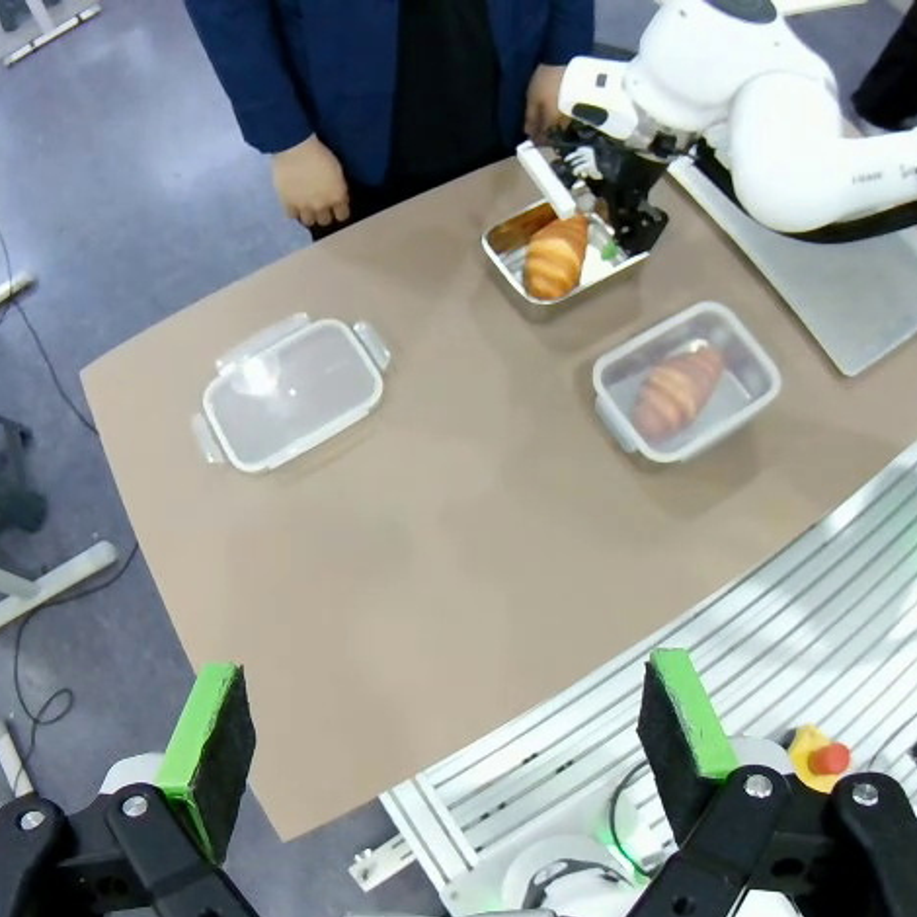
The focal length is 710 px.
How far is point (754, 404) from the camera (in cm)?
68.7
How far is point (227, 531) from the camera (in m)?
0.720
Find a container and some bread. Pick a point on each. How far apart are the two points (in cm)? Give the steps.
Container: at (748, 385), depth: about 74.0 cm
Bread: at (557, 248), depth: about 77.0 cm
Gap in the image plane: about 26.4 cm
Depth gap = 77.0 - 74.0 = 3.0 cm
Straight-line distance = sqrt(gap in the image plane^2 + depth gap^2) = sqrt(26.4^2 + 3.0^2) = 26.6 cm
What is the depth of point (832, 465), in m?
0.728
